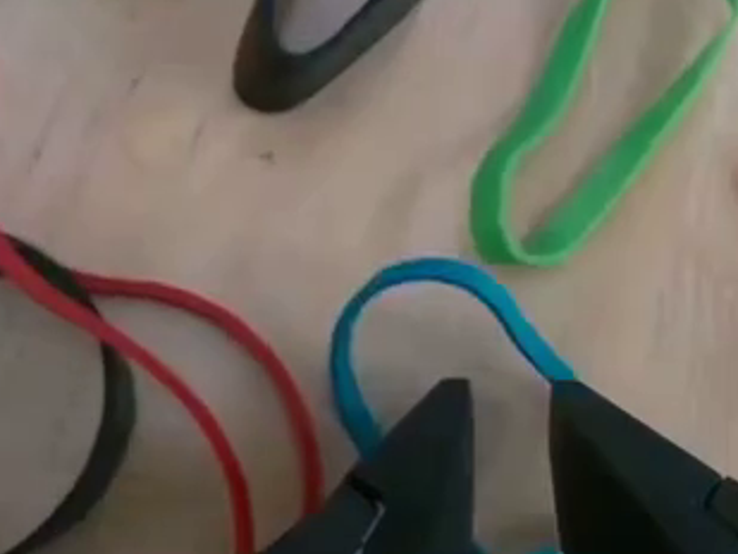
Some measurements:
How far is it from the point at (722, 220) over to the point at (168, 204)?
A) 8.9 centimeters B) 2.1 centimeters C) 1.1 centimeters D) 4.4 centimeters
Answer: A
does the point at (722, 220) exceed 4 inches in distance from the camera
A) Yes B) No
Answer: A
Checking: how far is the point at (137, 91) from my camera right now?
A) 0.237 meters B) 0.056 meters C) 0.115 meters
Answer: C
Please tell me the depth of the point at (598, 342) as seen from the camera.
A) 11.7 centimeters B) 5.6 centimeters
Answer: A
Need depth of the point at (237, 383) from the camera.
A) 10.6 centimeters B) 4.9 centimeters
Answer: A
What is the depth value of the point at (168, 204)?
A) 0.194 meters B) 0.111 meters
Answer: B
